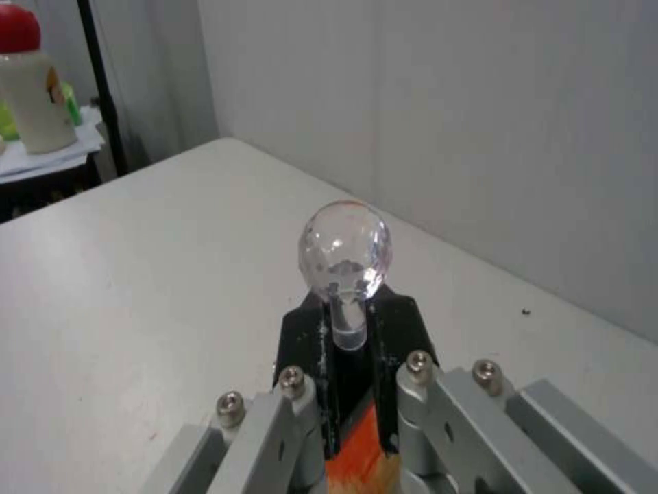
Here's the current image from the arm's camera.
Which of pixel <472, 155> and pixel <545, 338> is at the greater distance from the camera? Pixel <472, 155>, I'd say.
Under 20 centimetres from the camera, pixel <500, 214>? no
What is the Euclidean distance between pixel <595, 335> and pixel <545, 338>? roughly 3.8 centimetres
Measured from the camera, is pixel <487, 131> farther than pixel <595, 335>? yes
